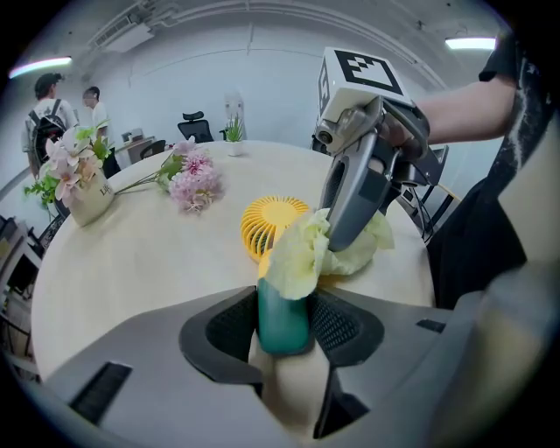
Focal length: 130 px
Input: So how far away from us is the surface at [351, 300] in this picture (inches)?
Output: 2.5 in
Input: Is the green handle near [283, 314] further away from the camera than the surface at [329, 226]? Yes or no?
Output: no
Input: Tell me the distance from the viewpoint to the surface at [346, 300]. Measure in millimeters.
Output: 65 mm
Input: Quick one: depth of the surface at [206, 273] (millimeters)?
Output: 120 mm
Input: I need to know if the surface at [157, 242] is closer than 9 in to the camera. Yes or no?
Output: yes
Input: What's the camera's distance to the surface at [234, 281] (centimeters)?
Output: 11.8 cm
